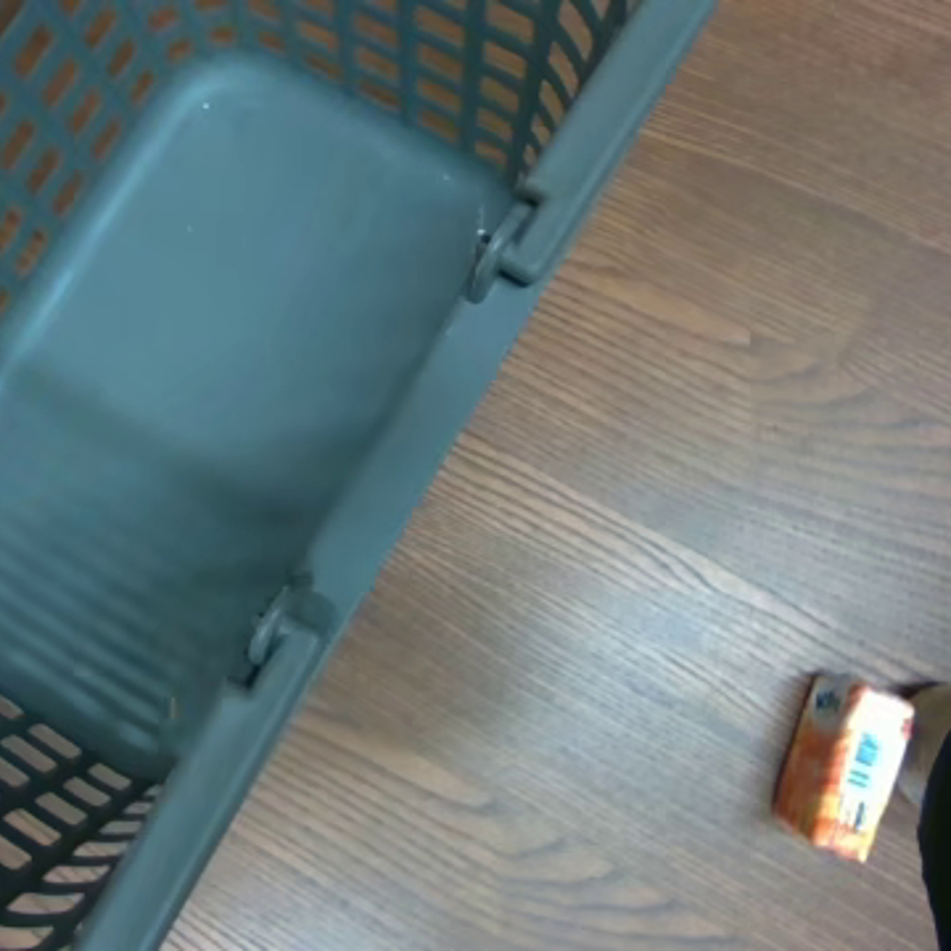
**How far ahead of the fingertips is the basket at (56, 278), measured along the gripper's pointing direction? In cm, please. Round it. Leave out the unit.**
39

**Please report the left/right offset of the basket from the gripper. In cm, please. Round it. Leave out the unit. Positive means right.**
-20

